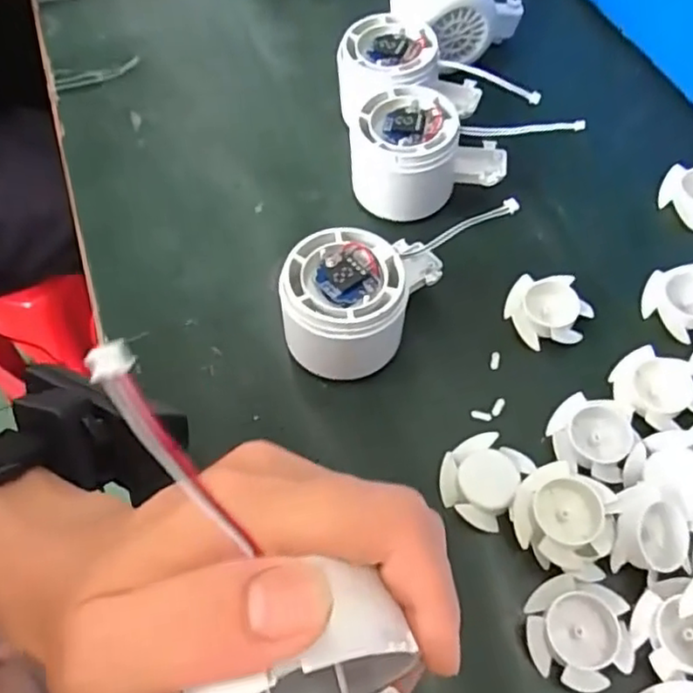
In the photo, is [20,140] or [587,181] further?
[20,140]

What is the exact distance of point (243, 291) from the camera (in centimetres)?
34.6

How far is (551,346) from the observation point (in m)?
0.33

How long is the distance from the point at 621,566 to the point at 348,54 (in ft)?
1.01

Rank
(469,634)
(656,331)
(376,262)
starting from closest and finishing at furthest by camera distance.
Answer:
(469,634)
(376,262)
(656,331)

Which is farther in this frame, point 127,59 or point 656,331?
point 127,59

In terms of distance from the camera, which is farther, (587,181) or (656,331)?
(587,181)

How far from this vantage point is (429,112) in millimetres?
353

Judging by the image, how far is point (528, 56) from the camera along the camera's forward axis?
447mm

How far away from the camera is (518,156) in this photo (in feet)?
1.24

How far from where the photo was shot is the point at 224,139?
414 millimetres

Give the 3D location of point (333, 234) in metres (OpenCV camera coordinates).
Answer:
(-0.006, -0.053, 0.305)

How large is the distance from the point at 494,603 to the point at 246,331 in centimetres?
17.5

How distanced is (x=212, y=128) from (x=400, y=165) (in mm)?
150

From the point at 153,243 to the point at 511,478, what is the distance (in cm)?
23.7

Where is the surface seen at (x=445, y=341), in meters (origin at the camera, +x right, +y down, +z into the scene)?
(0.051, -0.002, 0.335)

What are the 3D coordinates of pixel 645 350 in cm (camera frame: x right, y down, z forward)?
(14.4, 0.2, 31.4)

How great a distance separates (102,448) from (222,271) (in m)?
0.15

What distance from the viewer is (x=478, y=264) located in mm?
362

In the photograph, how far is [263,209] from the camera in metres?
0.38

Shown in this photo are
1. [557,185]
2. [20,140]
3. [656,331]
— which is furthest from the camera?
[20,140]

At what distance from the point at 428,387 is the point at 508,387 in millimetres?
40

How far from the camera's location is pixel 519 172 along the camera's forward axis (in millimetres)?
377
